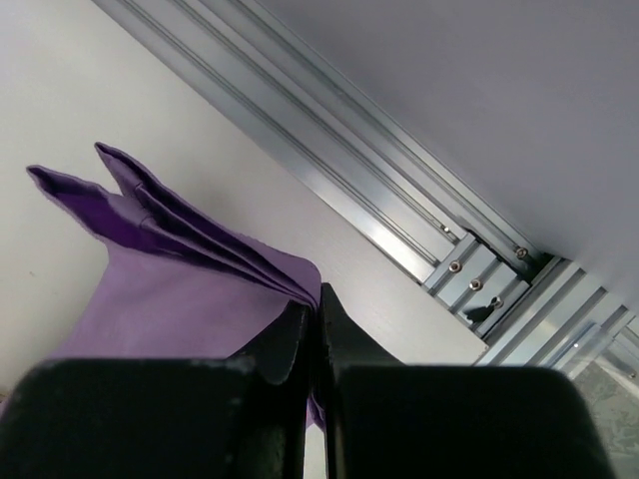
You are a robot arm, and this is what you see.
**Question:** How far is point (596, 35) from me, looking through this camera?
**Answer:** 0.138m

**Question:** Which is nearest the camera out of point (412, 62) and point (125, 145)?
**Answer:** point (412, 62)

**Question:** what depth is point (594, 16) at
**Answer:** 0.132m

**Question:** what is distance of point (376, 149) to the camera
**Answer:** 0.388m

